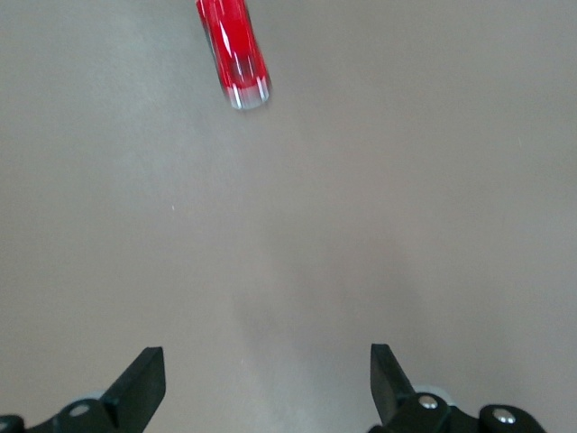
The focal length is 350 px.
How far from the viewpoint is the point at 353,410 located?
381mm

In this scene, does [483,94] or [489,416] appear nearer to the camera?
[489,416]

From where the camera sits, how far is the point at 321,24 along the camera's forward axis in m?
0.36

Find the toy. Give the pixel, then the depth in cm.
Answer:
(233, 52), 32.8 cm

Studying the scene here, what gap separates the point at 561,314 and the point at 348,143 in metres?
0.32

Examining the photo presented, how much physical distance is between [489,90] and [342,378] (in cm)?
35.5

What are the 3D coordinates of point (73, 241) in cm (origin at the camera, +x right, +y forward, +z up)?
(-21.8, 34.7, -2.1)

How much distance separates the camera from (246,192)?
362 mm

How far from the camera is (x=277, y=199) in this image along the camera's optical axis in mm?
365

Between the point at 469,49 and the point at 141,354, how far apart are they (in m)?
0.42

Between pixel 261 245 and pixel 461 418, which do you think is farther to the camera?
pixel 261 245

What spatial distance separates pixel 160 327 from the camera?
0.36 m

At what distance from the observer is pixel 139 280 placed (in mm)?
354

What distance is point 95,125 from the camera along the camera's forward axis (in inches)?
13.59

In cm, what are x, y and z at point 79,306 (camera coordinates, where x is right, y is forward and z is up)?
(-21.3, 35.0, -8.7)

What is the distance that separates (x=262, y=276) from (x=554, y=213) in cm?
33.9

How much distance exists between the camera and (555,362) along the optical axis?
402 millimetres

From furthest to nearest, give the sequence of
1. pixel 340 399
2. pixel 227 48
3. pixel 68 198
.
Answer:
pixel 340 399
pixel 68 198
pixel 227 48
